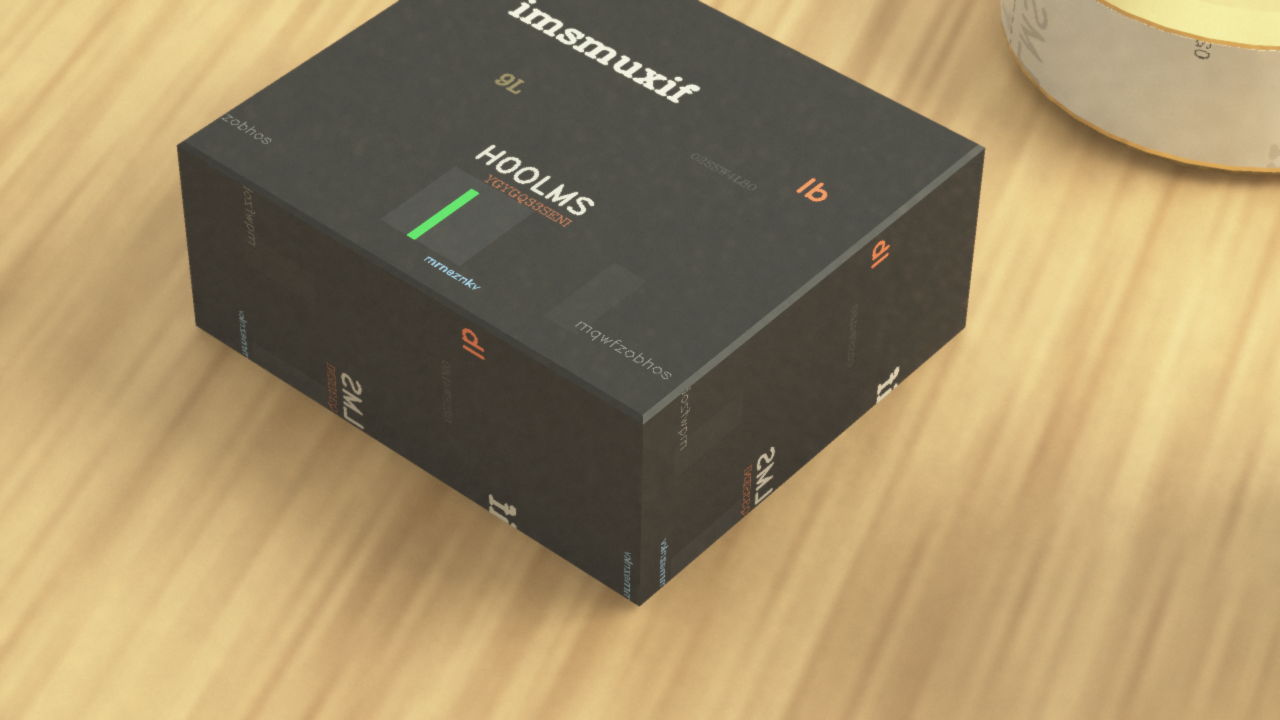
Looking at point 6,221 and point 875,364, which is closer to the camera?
point 875,364

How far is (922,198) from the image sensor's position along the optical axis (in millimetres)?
500

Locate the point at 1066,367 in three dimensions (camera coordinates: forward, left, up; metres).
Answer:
(0.529, -0.069, -0.001)

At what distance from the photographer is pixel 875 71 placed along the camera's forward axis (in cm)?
58.6

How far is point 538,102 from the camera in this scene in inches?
20.25

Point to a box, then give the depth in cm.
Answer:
(583,258), 48.7 cm

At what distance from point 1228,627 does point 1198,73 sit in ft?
0.353

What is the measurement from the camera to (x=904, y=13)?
1.965 ft

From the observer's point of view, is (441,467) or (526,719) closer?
(526,719)

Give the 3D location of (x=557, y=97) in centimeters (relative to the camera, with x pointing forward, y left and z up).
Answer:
(51.5, 1.3, 4.2)

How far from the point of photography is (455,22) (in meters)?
0.529

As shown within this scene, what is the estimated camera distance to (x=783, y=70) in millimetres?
521

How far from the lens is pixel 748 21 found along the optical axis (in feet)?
1.957

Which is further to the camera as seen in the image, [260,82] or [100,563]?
[260,82]

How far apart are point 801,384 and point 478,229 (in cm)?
5.5

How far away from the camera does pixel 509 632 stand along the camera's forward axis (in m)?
0.485

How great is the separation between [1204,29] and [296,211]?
0.158 metres
